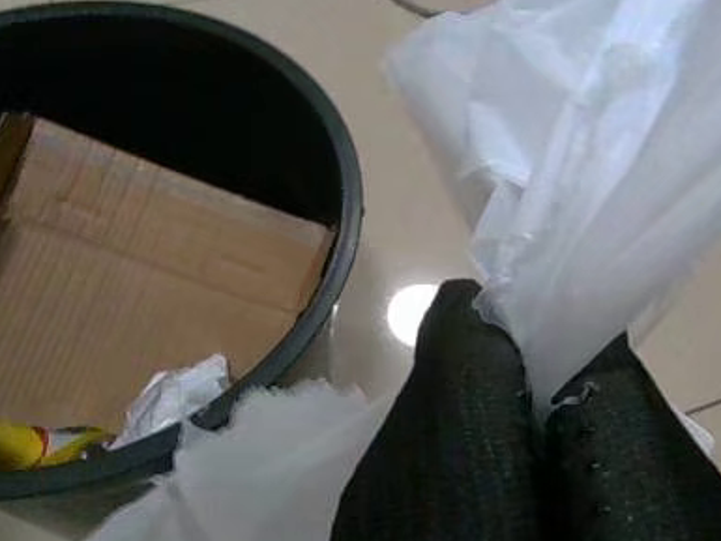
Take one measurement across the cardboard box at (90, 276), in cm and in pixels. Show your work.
Physical span ≈ 14.8 cm
Opposite edges: (35, 424), (136, 158)
Span in the image = √((136 − 35)² + (424 − 158)²) = 285 px
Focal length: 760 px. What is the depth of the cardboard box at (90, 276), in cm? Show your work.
Depth = focal length × physical span / span in the image = 760 × 14.8 / 285 = 39.5 cm
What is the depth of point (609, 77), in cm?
8.9
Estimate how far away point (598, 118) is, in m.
0.09
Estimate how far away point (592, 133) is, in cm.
8.6
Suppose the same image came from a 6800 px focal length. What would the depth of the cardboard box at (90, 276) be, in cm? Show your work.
Depth = focal length × physical span / span in the image = 6800 × 14.8 / 285 = 353.1 cm
